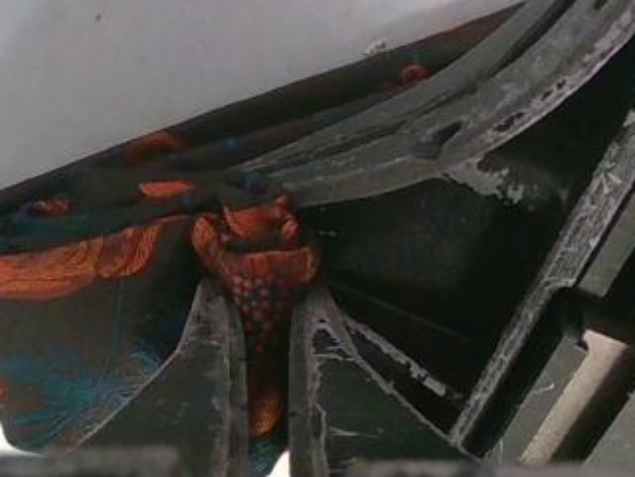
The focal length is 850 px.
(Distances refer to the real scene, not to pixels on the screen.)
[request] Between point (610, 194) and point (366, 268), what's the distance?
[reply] 4.8 centimetres.
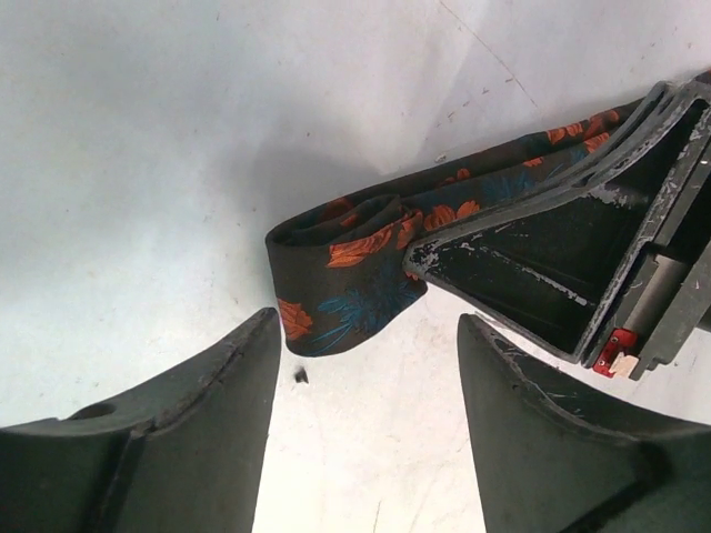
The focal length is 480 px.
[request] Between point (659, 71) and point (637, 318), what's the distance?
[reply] 27.3 centimetres.
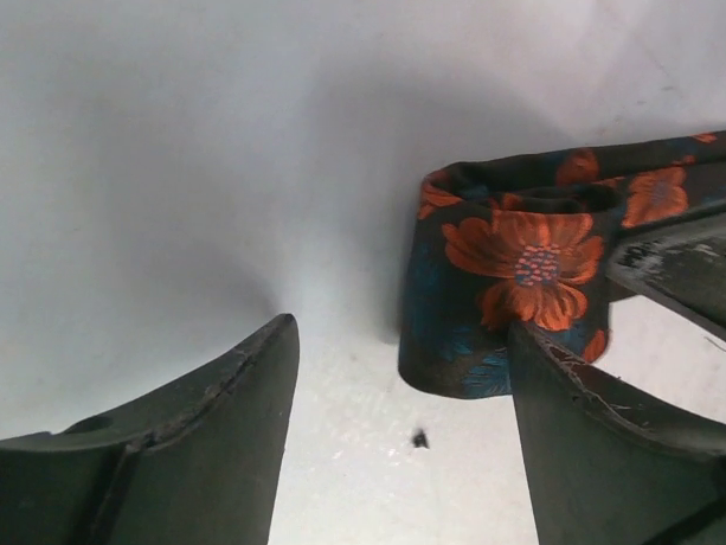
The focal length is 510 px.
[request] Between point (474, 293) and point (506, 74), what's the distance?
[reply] 8.3 centimetres.
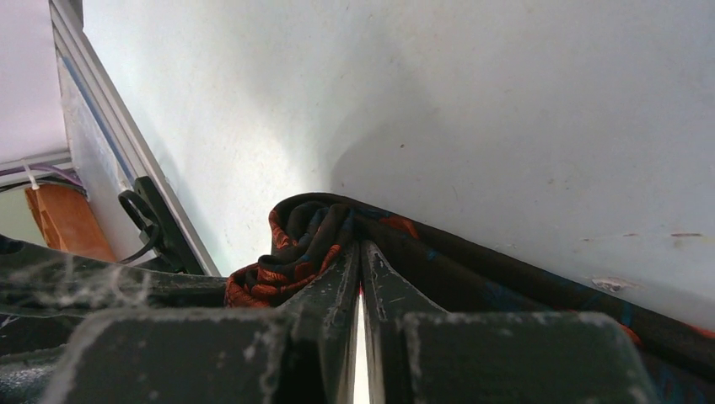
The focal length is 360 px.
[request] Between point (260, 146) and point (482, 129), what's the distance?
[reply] 12.0 centimetres.
